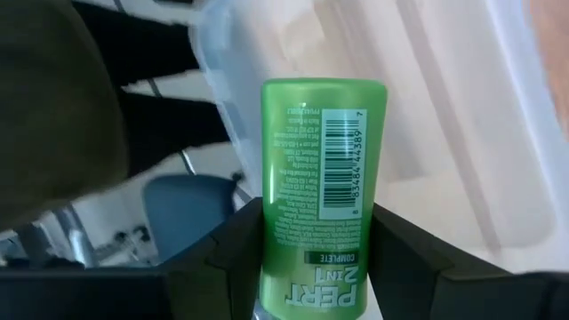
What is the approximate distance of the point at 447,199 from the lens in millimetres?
167

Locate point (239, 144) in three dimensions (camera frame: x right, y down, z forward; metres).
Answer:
(-0.024, -0.009, 0.155)

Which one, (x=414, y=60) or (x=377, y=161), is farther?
(x=414, y=60)

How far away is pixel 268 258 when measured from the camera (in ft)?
0.298

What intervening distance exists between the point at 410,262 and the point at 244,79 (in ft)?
0.440

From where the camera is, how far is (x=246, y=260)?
0.074m

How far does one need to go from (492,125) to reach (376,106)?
0.100 metres

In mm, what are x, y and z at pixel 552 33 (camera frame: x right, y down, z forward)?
(112, -54, 120)

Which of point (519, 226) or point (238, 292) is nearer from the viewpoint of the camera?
point (238, 292)

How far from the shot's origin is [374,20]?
0.526 feet

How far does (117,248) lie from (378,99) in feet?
8.393

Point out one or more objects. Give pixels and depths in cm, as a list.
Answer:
- held bottle (322,192): 8.1 cm

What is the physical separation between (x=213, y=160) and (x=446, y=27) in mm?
1365

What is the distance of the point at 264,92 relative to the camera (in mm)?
85

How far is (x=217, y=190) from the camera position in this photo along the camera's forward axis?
82.3cm

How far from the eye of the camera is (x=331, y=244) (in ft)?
0.272

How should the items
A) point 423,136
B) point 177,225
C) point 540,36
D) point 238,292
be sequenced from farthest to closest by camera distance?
point 177,225
point 423,136
point 540,36
point 238,292

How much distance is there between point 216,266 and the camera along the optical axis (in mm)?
59
